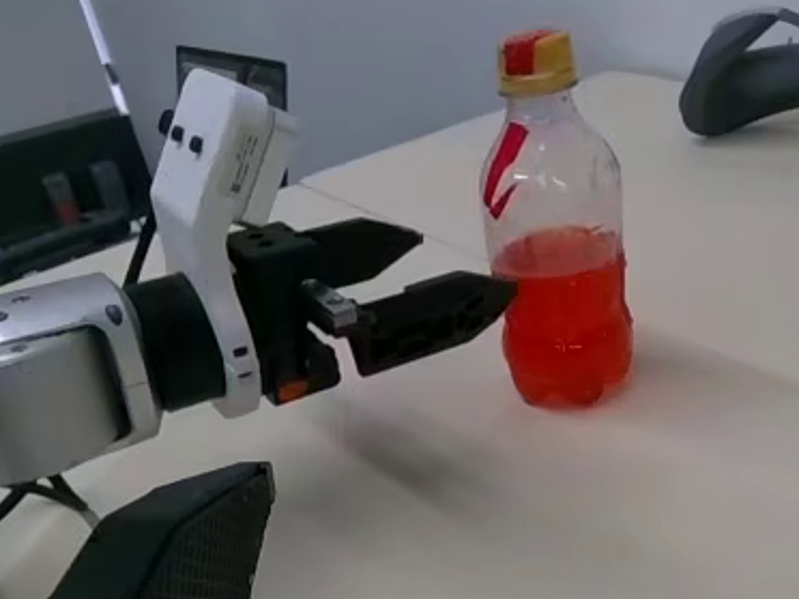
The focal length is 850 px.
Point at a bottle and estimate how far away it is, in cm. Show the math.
Position in the image: (553, 177)
Endpoints: (539, 30), (568, 407)
Span in the image = sqrt((568 - 539)^2 + (407 - 30)^2) = 378 px
Physical span ≈ 16.1 cm
Depth = focal length * physical span / span in the image = 850 * 16.1 / 378 = 36.2 cm
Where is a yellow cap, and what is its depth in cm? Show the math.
Position in the image: (533, 59)
Endpoints: (498, 65), (571, 59)
Span in the image = sqrt((571 - 498)^2 + (65 - 59)^2) = 73 px
Physical span ≈ 2.9 cm
Depth = focal length * physical span / span in the image = 850 * 2.9 / 73 = 33.8 cm
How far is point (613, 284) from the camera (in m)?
0.371
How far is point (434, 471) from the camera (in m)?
0.378
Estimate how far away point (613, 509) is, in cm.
34.1
